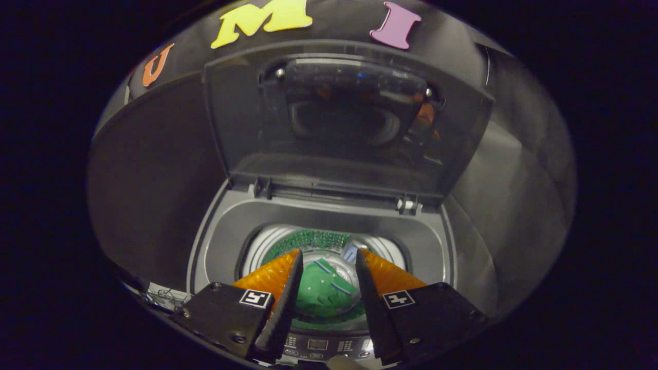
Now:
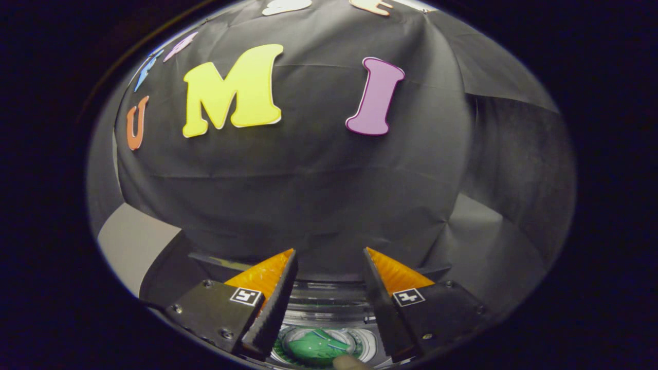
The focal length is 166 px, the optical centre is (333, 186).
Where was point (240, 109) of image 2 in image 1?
[274, 20]
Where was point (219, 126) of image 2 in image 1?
[250, 33]
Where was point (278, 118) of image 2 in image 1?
[310, 23]
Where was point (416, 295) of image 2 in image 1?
on the gripper
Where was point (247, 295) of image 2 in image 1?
on the gripper
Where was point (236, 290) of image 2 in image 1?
on the gripper
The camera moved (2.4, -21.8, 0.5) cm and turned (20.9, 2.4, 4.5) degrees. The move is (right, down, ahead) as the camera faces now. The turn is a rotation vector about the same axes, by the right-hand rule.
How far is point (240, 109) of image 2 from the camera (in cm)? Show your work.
Match in image 1: (274, 20)
Lens distortion: too large to triangulate
Estimated depth ≈ 35.3 cm
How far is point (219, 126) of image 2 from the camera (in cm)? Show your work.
Match in image 1: (250, 33)
Lens distortion: too large to triangulate
Estimated depth ≈ 37.0 cm
